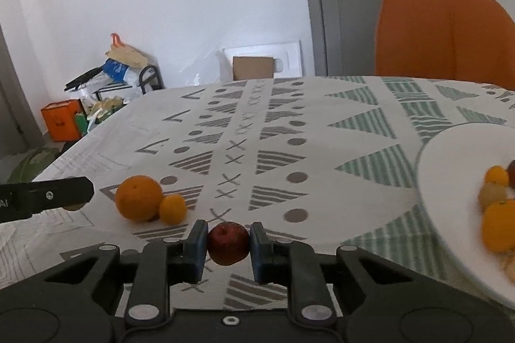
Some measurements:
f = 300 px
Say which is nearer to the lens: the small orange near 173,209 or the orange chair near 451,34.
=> the small orange
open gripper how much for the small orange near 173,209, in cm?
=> 2.4 cm
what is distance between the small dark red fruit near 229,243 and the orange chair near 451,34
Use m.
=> 0.774 m
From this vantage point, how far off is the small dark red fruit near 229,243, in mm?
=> 117 mm
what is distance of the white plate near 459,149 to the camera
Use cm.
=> 20.3 cm
